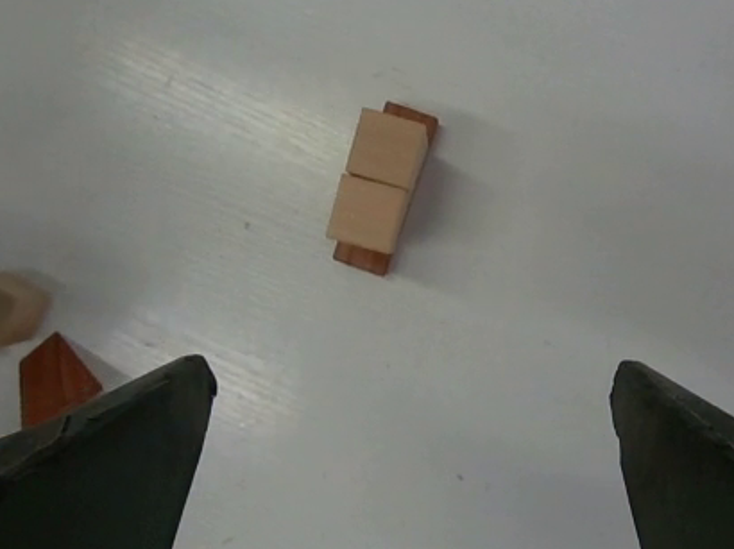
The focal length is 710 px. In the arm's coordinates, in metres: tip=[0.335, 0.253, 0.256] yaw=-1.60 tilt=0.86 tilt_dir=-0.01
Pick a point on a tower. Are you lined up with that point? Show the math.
Tower: pixel (380, 185)
Spot straight below the gripper: (438, 314)
Error right in the image ≈ -0.024 m
Error up in the image ≈ 0.062 m
Image right, in the arm's axes = (cos(yaw), sin(yaw)) = (cos(-1.60), sin(-1.60)) = (-0.029, -1.000)
Image up, in the arm's axes = (-sin(yaw), cos(yaw)) = (1.000, -0.029)
Move = error right · image right + error up · image up = -0.024 · (-0.029, -1.000) + 0.062 · (1.000, -0.029) = (0.063, 0.022) m
New position = tip + move = (0.335, 0.253) + (0.063, 0.022) = (0.398, 0.275) m
Length of the move = √(0.063² + 0.022²) = 0.067 m
Lined up (within 0.02 m)? 0.067 ≥ 0.02, so no
